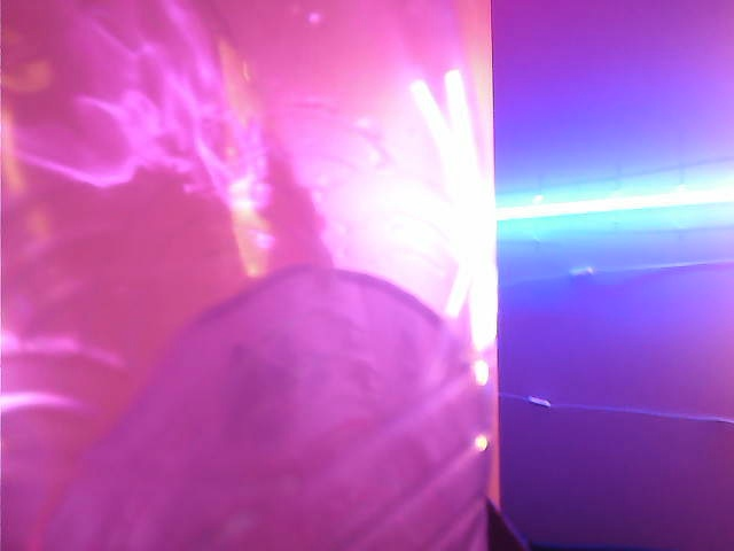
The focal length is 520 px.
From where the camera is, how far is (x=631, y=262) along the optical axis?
5.127 ft

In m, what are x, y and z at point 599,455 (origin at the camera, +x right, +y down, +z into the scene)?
(0.678, 0.545, 1.576)

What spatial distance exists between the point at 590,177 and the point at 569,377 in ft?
2.044

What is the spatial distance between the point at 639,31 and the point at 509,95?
0.411m

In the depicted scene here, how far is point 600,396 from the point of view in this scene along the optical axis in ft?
5.194

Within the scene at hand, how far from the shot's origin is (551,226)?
1.681 m

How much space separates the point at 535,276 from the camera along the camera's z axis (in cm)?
169.7

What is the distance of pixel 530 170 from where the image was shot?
1.718m

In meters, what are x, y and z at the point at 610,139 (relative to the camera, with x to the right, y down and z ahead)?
(0.724, -0.410, 1.601)

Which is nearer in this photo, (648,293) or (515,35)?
(648,293)

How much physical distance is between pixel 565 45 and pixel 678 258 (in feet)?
2.487

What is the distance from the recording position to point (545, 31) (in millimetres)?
1720

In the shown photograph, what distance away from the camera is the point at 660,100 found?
1538 mm

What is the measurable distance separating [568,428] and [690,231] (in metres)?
0.683

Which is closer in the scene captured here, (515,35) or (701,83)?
(701,83)

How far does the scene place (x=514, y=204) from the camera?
173.7 cm

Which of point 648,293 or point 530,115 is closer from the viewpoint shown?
point 648,293

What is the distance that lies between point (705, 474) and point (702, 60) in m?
1.163

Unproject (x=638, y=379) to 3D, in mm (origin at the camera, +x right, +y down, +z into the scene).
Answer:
(775, 309, 1537)

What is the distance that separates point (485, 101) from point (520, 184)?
1.209 m

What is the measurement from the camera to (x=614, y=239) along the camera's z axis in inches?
62.57
